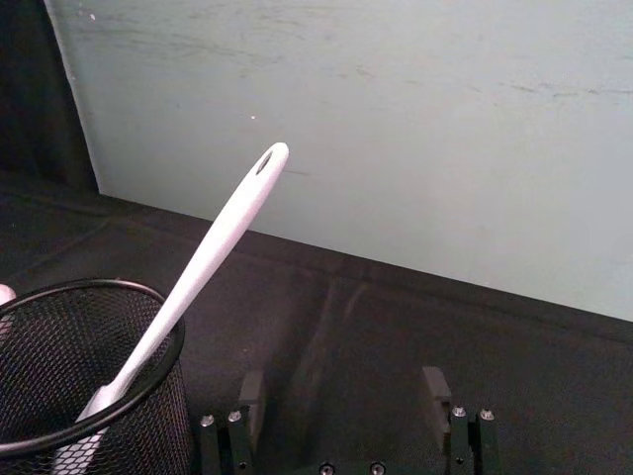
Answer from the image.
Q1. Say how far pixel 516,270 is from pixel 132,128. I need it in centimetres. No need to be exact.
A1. 79 cm.

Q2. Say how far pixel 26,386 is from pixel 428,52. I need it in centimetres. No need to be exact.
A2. 59 cm.

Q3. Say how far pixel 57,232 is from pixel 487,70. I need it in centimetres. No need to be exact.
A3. 58 cm.

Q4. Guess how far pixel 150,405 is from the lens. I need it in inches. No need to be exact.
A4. 6 in.

